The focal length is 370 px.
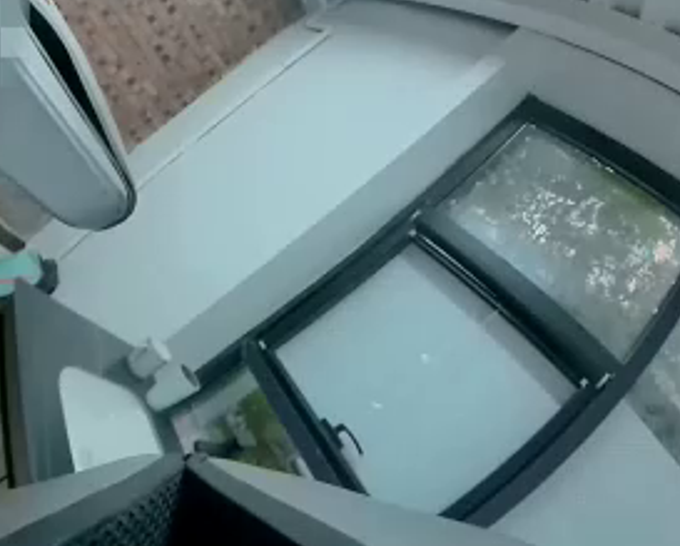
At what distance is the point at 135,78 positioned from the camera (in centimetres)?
254.1

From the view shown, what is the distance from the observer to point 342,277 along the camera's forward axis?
2062 mm

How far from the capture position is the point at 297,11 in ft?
10.587

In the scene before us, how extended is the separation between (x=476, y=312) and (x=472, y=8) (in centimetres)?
193.7

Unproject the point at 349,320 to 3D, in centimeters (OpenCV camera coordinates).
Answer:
(5.6, 24.3, 200.9)

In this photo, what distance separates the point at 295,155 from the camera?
84.43 inches

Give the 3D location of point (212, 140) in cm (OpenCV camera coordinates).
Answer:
(-86.9, -97.7, 253.2)

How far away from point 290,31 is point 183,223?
2312 mm

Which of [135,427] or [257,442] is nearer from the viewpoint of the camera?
[135,427]

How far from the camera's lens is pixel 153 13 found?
7.669 feet

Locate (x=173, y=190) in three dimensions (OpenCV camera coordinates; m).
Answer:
(-1.103, -0.576, 2.339)

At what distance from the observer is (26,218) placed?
2497 mm

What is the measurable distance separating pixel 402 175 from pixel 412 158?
0.325ft

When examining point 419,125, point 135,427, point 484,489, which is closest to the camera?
point 135,427

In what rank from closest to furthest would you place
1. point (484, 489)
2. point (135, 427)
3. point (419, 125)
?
point (135, 427), point (484, 489), point (419, 125)

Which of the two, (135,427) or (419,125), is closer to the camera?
(135,427)

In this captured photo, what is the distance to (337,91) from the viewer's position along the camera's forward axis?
94.56 inches

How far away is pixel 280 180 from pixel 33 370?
166.9 centimetres

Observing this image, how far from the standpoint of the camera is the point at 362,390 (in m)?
1.811

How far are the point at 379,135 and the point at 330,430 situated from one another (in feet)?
4.870

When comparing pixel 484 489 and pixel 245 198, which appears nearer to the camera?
pixel 484 489

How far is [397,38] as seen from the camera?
256.6 centimetres

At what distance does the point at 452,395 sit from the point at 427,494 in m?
0.431
